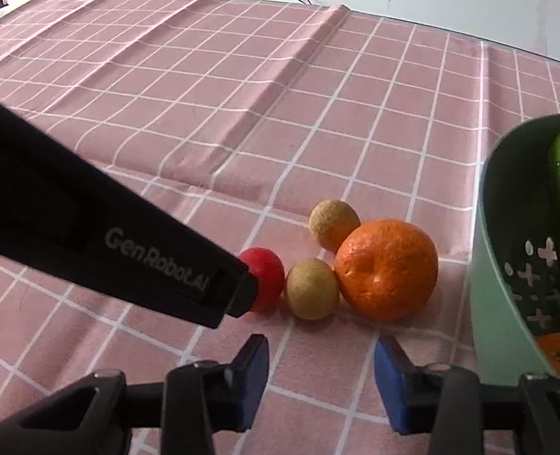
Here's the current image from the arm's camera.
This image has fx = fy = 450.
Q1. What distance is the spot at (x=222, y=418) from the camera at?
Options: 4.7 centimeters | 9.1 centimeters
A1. 9.1 centimeters

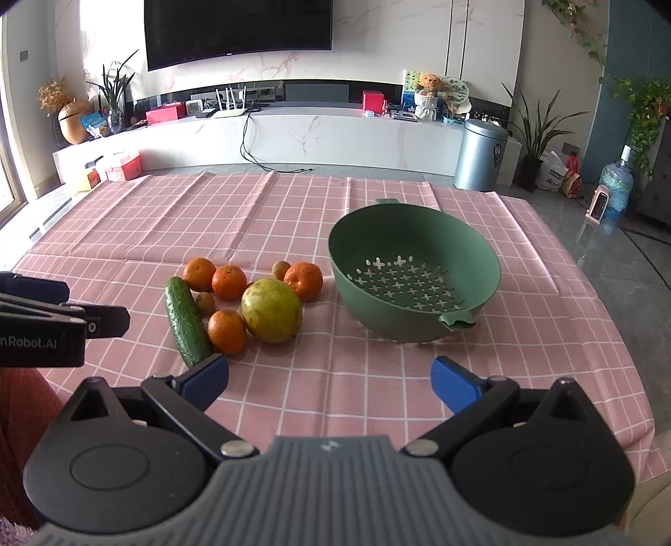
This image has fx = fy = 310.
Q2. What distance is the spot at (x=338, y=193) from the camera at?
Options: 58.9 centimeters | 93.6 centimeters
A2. 58.9 centimeters

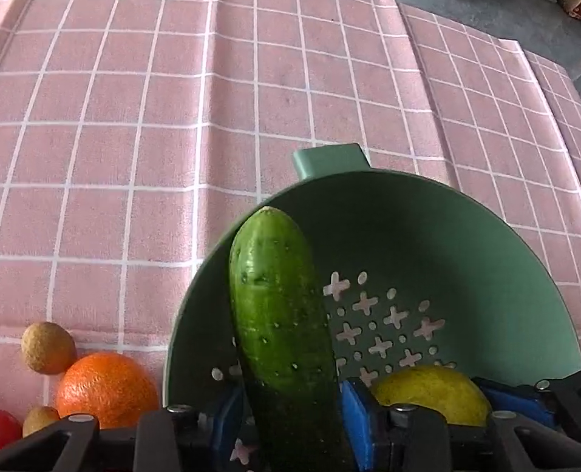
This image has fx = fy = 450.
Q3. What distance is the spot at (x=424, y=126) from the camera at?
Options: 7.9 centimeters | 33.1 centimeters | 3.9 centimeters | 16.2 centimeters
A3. 33.1 centimeters

